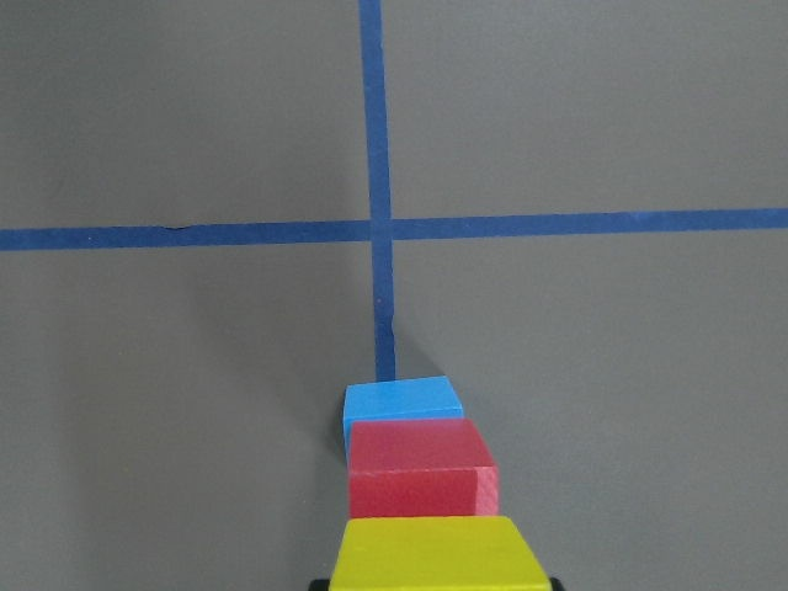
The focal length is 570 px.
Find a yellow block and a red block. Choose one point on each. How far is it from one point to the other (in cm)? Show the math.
Yellow block: at (392, 553), depth ~ 15.1 cm
Red block: at (427, 467), depth ~ 19.1 cm
Offset in the image plane ~ 1.6 cm
Depth offset = 19.1 - 15.1 = 4.0 cm
Straight-line distance = sqrt(offset in the image plane**2 + depth offset**2) = sqrt(1.6**2 + 4.0**2) = 4.3 cm
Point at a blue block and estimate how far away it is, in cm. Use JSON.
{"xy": [425, 397], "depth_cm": 25.4}
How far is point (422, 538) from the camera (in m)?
0.16
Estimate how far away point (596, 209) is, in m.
0.28
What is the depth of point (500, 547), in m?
0.15
